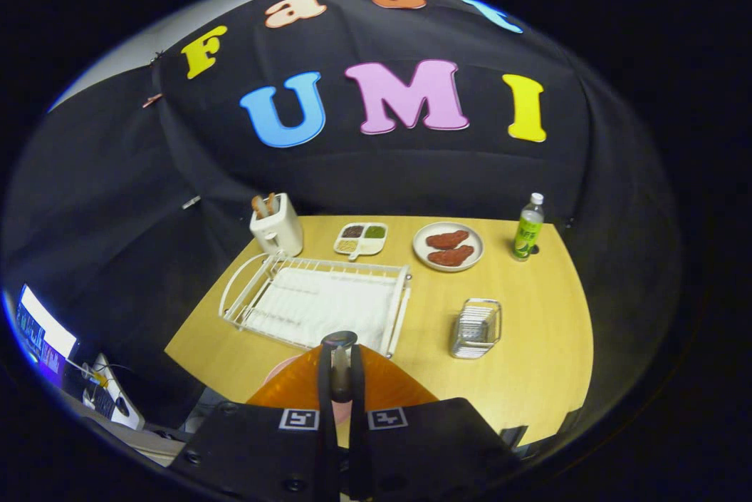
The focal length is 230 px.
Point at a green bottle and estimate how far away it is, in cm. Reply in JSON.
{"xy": [528, 230], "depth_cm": 45.3}
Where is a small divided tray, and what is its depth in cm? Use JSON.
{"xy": [361, 239], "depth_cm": 73.1}
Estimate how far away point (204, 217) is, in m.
0.98
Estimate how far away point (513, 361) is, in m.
0.32
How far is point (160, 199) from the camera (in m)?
0.77
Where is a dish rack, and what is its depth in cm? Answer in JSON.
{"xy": [316, 302], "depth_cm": 55.9}
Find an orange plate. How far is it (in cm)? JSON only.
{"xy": [302, 388], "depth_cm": 8.8}
